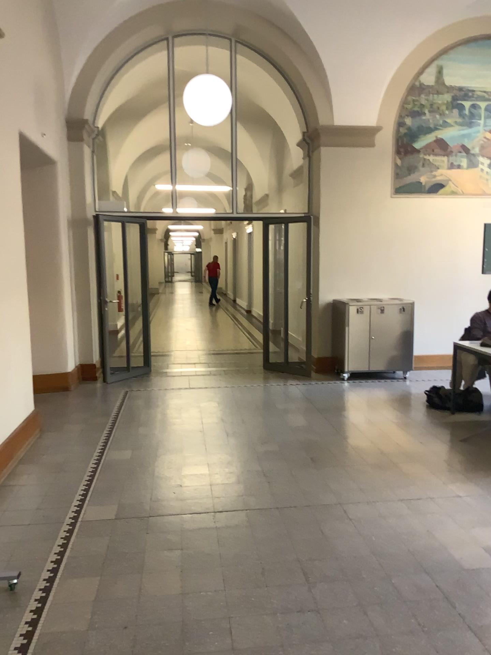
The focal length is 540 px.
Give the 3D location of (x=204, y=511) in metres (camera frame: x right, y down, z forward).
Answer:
(-0.25, 1.18, 3.34)

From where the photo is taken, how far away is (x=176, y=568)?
274cm

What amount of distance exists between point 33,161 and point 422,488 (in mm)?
4105

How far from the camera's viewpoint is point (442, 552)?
2842 millimetres

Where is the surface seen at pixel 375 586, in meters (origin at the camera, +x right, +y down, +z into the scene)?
(0.62, 1.26, 2.57)

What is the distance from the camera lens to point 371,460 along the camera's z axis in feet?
13.6

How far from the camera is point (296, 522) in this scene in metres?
3.20

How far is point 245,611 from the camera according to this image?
2.40 meters

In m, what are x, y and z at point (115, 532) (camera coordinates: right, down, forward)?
(-0.74, 1.21, 3.10)

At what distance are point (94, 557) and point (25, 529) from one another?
56cm

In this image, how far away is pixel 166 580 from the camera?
2633mm

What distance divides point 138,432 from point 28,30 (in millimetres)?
3542

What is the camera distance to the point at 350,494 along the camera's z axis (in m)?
3.57

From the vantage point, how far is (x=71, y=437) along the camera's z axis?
4.65m

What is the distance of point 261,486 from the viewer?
12.2 feet

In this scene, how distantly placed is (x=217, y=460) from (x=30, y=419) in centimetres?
164
